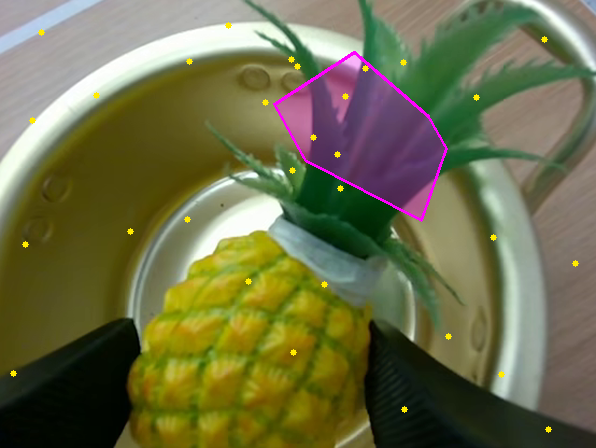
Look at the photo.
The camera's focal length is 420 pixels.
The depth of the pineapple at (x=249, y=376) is 81 mm.
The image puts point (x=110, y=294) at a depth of 171 mm.
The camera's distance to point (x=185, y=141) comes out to 164 mm.
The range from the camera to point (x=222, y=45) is 135 mm.
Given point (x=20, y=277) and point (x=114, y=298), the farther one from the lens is point (x=114, y=298).
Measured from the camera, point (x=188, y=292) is 93 mm away.
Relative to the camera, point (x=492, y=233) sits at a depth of 99 mm.
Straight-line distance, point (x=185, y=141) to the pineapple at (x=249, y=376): 109 mm.
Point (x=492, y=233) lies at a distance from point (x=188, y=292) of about 72 mm.
